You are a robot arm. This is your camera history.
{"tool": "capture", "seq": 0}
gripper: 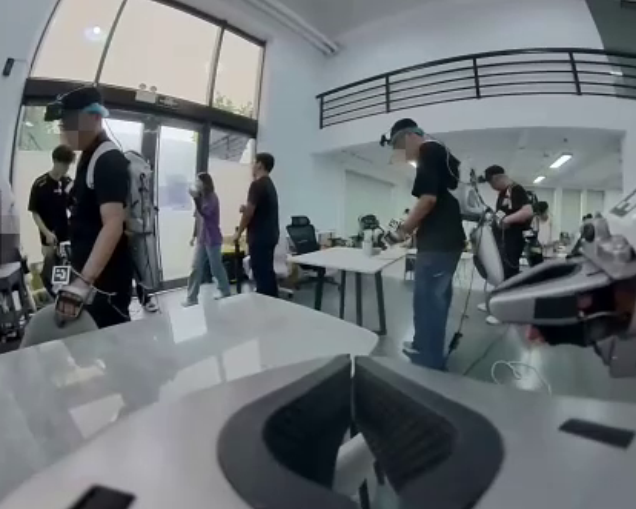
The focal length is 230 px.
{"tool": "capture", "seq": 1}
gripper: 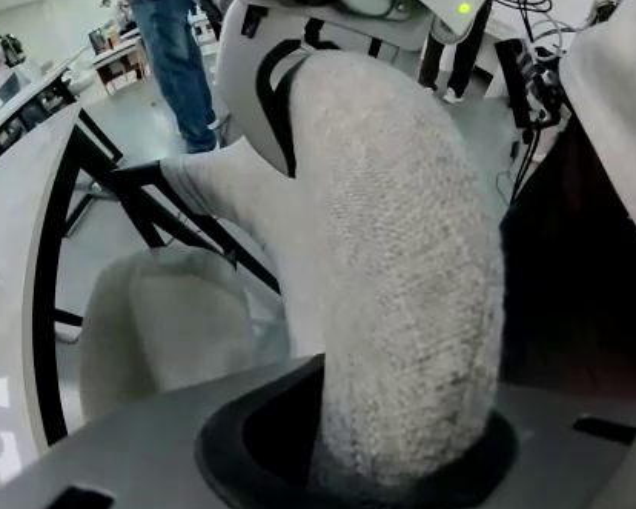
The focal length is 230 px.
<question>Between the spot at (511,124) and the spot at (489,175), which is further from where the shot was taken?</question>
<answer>spot at (511,124)</answer>
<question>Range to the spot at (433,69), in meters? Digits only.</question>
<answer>1.31</answer>
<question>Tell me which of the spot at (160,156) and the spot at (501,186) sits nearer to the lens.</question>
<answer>spot at (501,186)</answer>
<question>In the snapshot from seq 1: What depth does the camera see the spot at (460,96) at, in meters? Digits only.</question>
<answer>1.49</answer>
